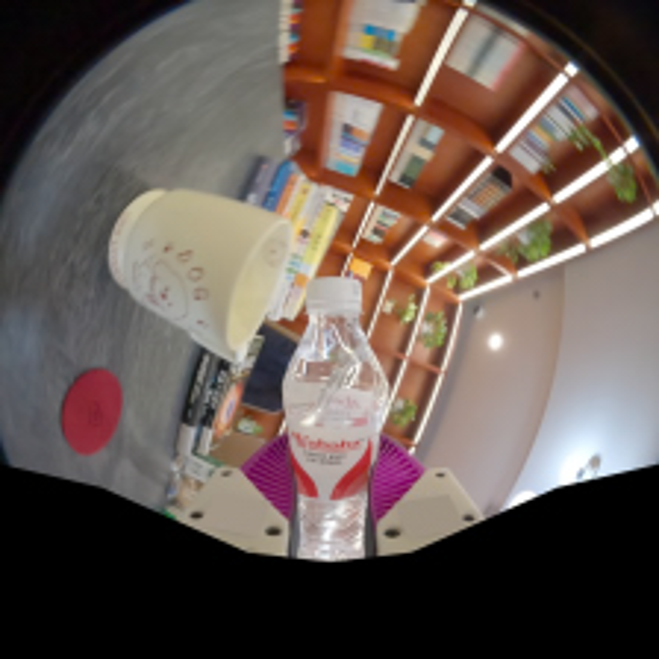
What is the distance between the camera and pixel x=439, y=301?
The depth is 2.61 meters.
Which has the lower depth value, pixel x=492, y=145 or pixel x=404, y=422?
Pixel x=492, y=145 is in front.
Distance of pixel x=413, y=436 from the lens?
It's roughly 2.39 meters from the lens.
camera to pixel x=210, y=342 longer than camera to pixel x=504, y=251? Write 1 for yes and 0 for no.
0
Pixel x=172, y=439: more than 0.1 meters from the lens or not? Write 1 for yes and 0 for no.
1
Give me the direct distance from pixel x=404, y=422 to pixel x=504, y=251.
Around 1.74 meters.
